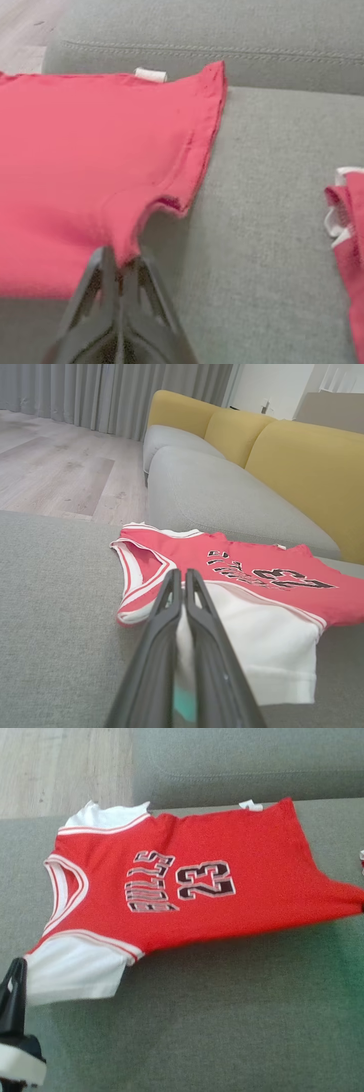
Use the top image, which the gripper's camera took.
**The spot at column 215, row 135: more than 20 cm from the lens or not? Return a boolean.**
true

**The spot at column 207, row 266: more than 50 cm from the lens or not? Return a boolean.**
false

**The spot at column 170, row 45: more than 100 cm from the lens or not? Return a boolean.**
false

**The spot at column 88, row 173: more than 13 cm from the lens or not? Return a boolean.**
true

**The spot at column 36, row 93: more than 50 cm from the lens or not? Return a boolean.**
false

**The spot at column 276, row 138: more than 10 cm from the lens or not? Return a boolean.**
true

